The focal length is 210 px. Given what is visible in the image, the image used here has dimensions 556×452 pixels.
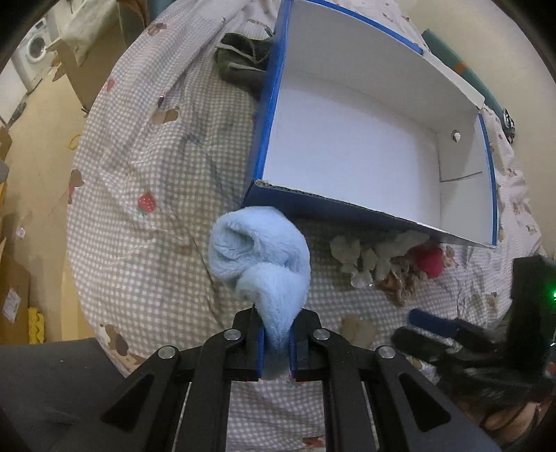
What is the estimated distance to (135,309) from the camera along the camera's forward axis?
0.15 meters

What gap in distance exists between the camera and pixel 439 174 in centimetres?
29.3

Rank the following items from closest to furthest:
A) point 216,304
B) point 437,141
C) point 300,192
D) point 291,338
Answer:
point 291,338 → point 300,192 → point 216,304 → point 437,141

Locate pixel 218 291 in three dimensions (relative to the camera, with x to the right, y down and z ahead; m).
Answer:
(-0.053, 0.051, 0.191)

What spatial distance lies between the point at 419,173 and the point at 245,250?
0.33 meters

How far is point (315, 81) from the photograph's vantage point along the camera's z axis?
0.24 m

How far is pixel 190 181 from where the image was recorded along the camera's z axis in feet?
0.69

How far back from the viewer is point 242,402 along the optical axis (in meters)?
0.16

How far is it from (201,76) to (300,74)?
148 mm

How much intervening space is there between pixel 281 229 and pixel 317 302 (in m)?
0.13

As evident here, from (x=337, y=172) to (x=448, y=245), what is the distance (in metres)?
0.25

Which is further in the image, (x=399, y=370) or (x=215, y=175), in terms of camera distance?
(x=215, y=175)

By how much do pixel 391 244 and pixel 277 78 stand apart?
188 mm

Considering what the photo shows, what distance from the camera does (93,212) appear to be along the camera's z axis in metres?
0.18

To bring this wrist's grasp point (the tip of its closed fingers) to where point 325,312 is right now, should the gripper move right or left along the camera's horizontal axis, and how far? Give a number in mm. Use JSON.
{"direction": "right", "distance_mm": 50}

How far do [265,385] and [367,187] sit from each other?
0.26 metres

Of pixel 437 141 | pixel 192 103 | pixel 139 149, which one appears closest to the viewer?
pixel 139 149

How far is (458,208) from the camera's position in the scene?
25.3 cm

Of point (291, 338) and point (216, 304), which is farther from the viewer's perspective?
point (216, 304)

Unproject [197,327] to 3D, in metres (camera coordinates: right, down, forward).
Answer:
(-0.066, 0.077, 0.161)

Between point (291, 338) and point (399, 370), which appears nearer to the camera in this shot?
point (399, 370)

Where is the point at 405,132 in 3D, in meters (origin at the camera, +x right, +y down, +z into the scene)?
(0.214, -0.172, 0.277)

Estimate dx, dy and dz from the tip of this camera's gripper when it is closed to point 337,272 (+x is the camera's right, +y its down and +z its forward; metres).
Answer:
(0.067, 0.004, 0.092)

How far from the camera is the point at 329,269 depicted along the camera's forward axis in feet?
0.73

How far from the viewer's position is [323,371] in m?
0.06

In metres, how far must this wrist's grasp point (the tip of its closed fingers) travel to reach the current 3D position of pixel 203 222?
0.11

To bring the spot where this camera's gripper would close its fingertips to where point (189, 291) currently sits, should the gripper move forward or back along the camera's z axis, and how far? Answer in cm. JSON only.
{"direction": "forward", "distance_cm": 5.2}
